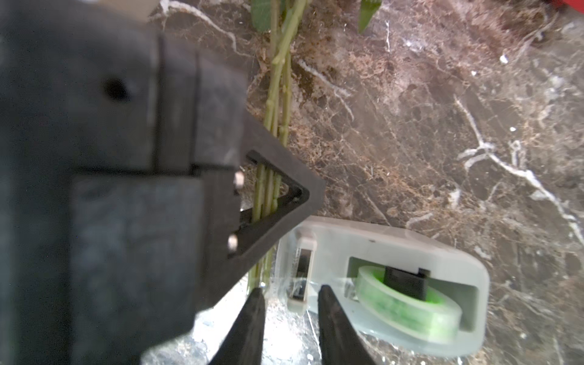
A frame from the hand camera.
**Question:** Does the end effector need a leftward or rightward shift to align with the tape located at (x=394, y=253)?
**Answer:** Right.

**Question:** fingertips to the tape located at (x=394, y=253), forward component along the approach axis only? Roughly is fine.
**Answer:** About 1 in.

